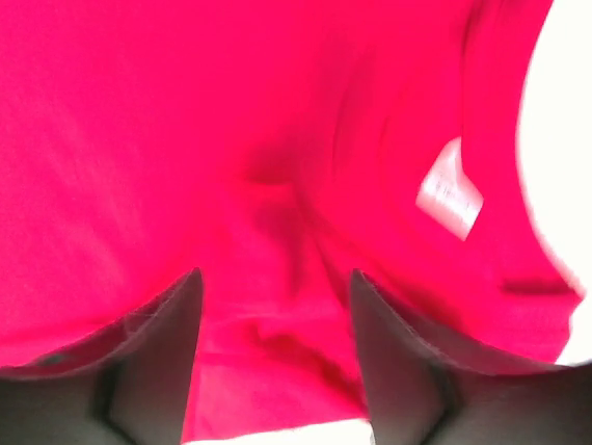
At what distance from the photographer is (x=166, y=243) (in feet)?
0.701

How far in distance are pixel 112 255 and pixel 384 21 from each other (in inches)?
7.02

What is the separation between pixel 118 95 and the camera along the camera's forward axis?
0.186 m

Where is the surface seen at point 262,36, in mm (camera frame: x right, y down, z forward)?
(-14, -79, 172)

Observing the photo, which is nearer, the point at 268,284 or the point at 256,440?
the point at 268,284

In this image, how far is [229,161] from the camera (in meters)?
0.195

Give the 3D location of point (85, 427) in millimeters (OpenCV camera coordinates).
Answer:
(-31, 30, 58)

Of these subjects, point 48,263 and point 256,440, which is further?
point 256,440

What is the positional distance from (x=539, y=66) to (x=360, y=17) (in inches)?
3.09

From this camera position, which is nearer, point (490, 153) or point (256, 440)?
point (490, 153)

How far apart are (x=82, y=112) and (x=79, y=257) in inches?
3.20

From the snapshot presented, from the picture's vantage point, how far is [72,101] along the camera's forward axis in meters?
0.189

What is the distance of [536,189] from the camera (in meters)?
0.194

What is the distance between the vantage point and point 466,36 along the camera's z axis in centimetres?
16.7

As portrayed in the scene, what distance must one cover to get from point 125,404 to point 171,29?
156mm

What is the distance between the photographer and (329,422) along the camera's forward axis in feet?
0.827

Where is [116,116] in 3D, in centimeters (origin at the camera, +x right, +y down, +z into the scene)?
(-8.5, -5.0, 19.0)

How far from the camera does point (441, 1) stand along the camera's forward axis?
0.530 ft

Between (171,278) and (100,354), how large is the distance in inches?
5.90

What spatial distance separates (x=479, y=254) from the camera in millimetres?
205

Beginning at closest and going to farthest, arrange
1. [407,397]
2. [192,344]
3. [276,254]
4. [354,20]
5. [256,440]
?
[407,397]
[192,344]
[354,20]
[276,254]
[256,440]

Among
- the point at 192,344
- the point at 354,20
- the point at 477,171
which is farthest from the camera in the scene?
the point at 477,171

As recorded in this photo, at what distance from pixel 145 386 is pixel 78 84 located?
15.9 centimetres
